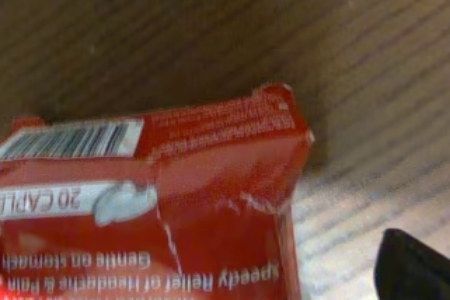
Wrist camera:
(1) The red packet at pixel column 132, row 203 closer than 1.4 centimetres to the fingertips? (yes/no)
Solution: no
